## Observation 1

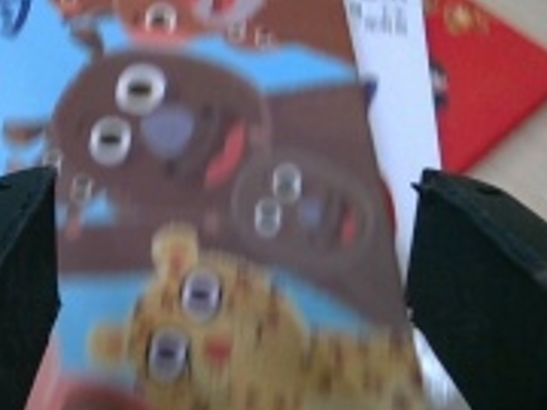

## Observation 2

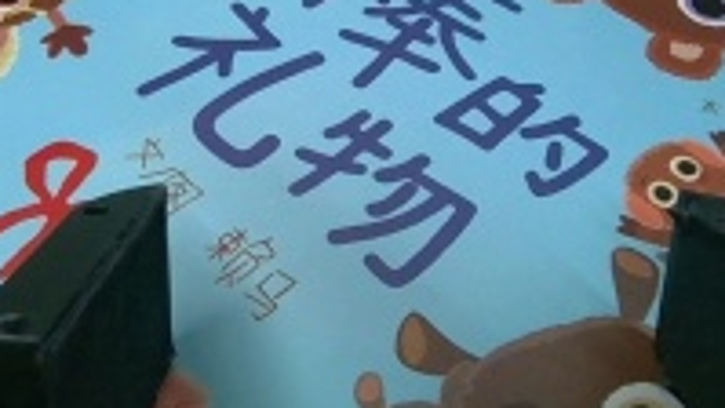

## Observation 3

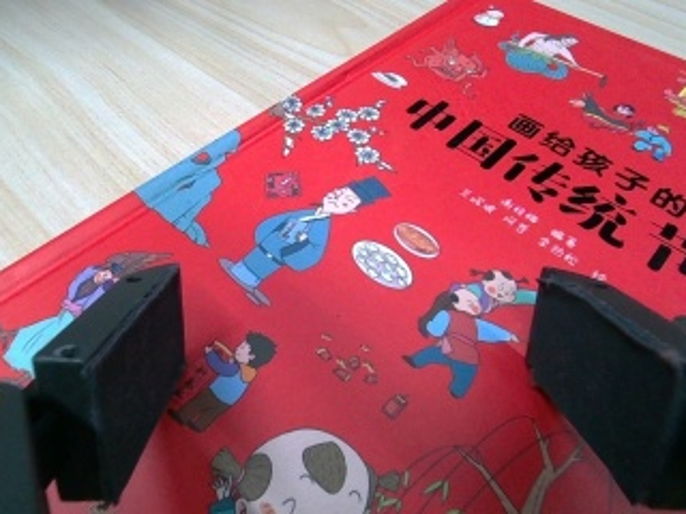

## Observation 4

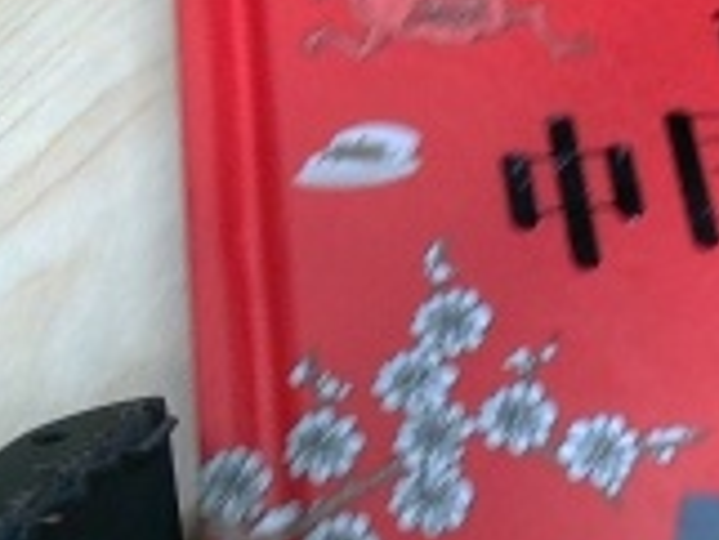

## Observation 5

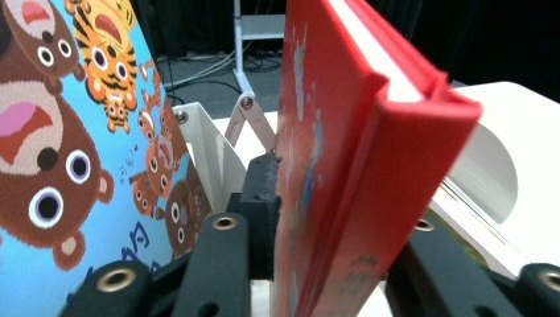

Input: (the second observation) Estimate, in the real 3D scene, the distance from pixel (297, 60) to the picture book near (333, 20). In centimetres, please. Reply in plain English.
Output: That's roughly 1.2 cm.
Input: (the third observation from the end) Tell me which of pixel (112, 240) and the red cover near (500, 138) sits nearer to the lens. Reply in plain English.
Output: pixel (112, 240)
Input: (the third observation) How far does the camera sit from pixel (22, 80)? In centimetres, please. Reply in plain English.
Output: I'd say 16.9 cm.
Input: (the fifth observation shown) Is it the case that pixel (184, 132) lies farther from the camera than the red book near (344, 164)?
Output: Yes
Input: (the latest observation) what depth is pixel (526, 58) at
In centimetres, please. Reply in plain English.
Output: Around 127.0 cm.
